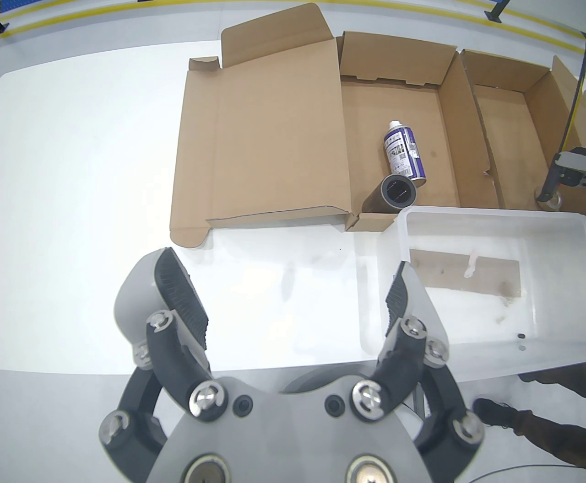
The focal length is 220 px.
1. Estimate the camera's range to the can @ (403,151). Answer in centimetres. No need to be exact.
33
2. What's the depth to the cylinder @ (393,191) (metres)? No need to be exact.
0.31
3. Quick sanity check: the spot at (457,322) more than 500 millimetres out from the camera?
No
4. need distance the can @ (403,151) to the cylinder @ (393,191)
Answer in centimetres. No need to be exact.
8
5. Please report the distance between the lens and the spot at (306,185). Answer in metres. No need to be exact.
0.30
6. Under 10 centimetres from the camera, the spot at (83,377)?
No
